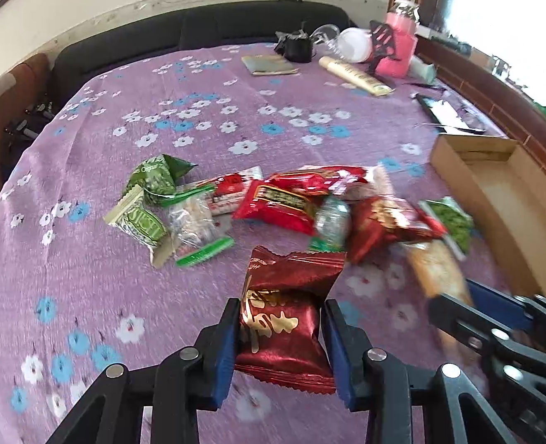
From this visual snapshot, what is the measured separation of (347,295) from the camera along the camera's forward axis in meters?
0.148

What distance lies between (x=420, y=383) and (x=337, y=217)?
0.119 m

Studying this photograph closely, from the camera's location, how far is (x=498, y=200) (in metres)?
0.209

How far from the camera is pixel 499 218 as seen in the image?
0.153m

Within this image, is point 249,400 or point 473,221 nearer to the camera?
point 249,400

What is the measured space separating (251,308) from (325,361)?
3.7 centimetres

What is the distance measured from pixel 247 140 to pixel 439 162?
205 millimetres

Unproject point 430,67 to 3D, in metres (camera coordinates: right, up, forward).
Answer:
(0.338, 0.347, 0.401)

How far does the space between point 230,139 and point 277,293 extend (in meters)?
0.188

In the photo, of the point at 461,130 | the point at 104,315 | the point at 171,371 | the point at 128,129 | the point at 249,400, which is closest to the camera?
the point at 171,371

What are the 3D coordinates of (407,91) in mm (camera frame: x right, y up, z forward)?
(244, 246, 377)

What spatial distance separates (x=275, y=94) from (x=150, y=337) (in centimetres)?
31.6

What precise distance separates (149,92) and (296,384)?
1.411 feet

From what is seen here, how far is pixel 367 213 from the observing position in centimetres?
16.2

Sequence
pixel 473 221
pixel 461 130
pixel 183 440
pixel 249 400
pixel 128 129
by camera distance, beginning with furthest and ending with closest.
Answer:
pixel 461 130
pixel 128 129
pixel 473 221
pixel 249 400
pixel 183 440

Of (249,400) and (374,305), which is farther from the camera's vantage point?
(374,305)

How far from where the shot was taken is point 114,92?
0.363 m

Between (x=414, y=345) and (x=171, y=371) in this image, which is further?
(x=414, y=345)

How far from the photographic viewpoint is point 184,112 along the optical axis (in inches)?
11.13

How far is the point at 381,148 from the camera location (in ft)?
0.821

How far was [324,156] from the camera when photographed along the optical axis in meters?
0.234

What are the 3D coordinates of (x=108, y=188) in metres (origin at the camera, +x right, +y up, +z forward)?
(-0.155, 0.034, 0.202)

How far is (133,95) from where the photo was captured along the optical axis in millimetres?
340
